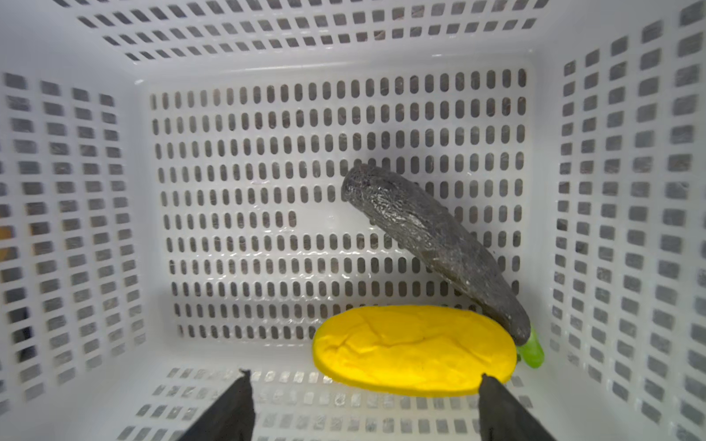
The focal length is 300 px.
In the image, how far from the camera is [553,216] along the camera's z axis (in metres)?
0.181

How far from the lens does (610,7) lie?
13.3 cm

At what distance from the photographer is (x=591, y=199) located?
0.505ft

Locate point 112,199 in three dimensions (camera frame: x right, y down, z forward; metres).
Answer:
(-0.159, -0.013, 0.205)

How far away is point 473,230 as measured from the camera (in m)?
0.200

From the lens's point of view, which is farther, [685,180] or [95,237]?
[95,237]

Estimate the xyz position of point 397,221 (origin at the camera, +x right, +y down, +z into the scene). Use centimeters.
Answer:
(2.6, 0.1, 16.9)

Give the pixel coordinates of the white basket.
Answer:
(51,199)

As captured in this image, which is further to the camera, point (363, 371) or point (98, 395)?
point (98, 395)

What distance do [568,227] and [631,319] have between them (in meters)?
0.053

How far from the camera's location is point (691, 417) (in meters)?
0.112

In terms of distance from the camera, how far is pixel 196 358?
0.239 metres

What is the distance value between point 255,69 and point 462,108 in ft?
0.457

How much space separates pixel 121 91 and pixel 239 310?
162 millimetres

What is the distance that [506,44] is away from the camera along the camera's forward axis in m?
0.178

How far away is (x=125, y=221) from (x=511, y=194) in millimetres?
264

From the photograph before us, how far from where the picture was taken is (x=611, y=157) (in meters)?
0.141

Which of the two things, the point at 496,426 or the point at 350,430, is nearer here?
the point at 496,426
